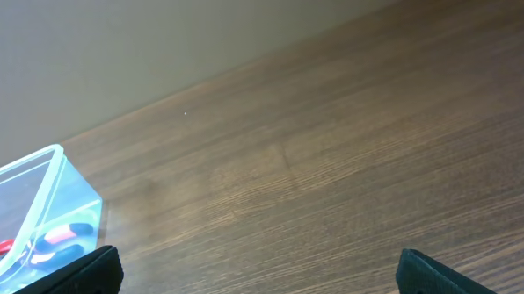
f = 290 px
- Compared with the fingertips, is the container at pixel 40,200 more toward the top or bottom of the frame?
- The container at pixel 40,200 is nearer the top of the frame than the fingertips.
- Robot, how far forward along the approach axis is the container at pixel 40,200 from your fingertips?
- 15.4 centimetres along the approach axis.
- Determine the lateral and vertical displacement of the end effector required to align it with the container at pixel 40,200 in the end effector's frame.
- Move the gripper 21.0 centimetres left and 7.8 centimetres down.
